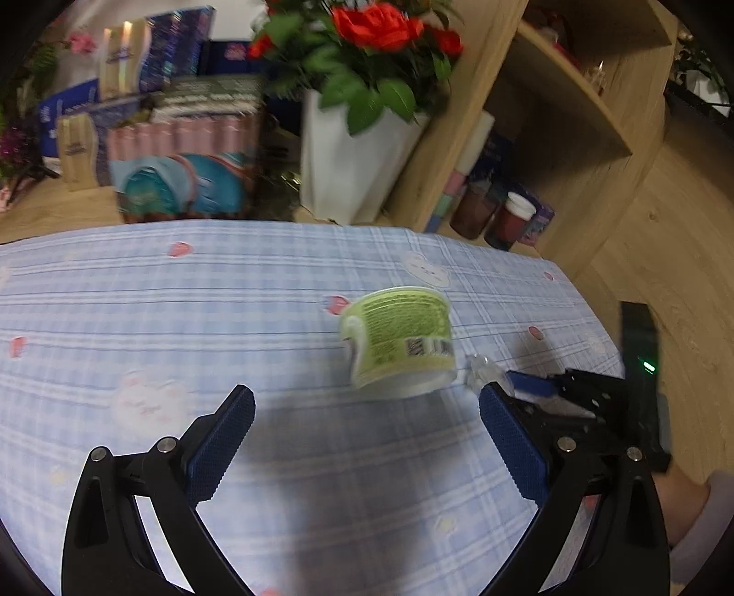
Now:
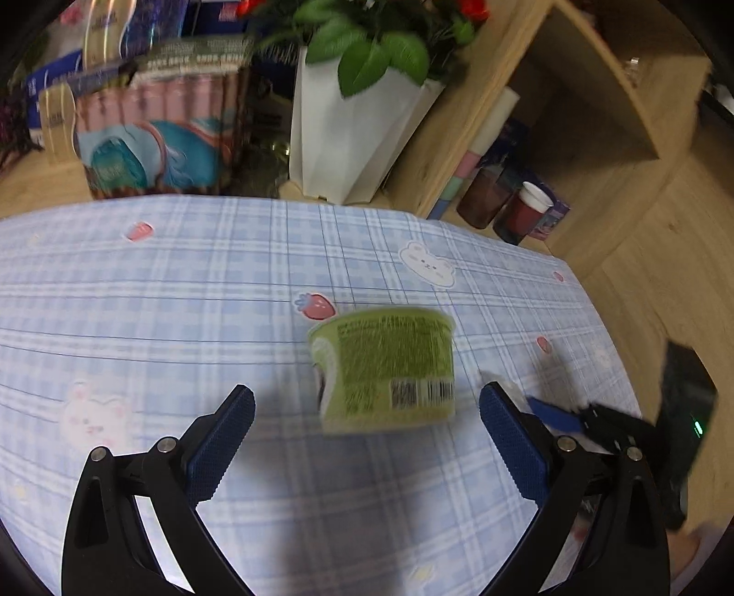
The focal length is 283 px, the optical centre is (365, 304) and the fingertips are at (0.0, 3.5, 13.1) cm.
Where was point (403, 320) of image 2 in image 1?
[410, 297]
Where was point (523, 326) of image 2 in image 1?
[515, 318]
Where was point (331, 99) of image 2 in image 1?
[337, 135]
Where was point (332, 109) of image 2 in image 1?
[338, 143]
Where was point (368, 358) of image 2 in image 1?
[387, 324]
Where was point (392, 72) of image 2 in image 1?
[387, 111]
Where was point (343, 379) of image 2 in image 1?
[370, 341]
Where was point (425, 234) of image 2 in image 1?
[423, 246]
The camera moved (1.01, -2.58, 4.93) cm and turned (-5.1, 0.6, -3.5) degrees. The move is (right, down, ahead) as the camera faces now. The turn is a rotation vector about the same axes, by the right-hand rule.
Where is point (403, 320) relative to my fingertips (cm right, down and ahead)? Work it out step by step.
Match in image 1: (410, 297)
Lens distortion: small
With the camera's turn undone = (410, 297) rotated by (5.1, -0.6, 3.5) degrees = (408, 274)
Shift in y = 274 - 320 = -46 px
Pixels from centre = 274 - 304 = -30 px
Depth = (focal length × move down - pixels from centre × move ahead) / shift = (283 × (-2.58) - (-30) × 4.93) / (-46) = (-730.14 - (-147.9)) / (-46) = -582.24 / (-46) = 12.7 cm
Right of the camera = (x - centre x) × depth / focal length = (403 - 365) × 12.7 / 283 = 1.7 cm
Down from the camera = (y - centre y) × depth / focal length = (320 - 304) × 12.7 / 283 = 0.7 cm
Offset = (right, down, depth) - fingertips = (1.7, 0.7, 12.7) - (0.0, 3.5, 13.1) = (1.7, -2.8, -0.4) cm
Would the fingertips close on that exact spot? no
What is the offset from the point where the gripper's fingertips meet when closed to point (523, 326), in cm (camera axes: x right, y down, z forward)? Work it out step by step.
Match in image 1: (515, 318)
Lens distortion: significant, but it mostly cancels in the depth
With the camera's turn undone = (515, 318) rotated by (5.1, -0.6, 3.5) degrees = (511, 302)
Shift in y = 302 - 326 = -24 px
Pixels from centre = 302 - 304 = -2 px
Depth = (focal length × move down - pixels from centre × move ahead) / shift = (283 × (-2.58) - (-2) × 4.93) / (-24) = (-730.14 - (-9.86)) / (-24) = -720.28 / (-24) = 30.0 cm
Right of the camera ≈ 19.0 cm
Down from the camera ≈ 2.6 cm
Offset = (right, down, depth) - fingertips = (19.0, 2.6, 30.0) - (0.0, 3.5, 13.1) = (19.0, -0.9, 16.9) cm
Would the fingertips close on that exact spot? no
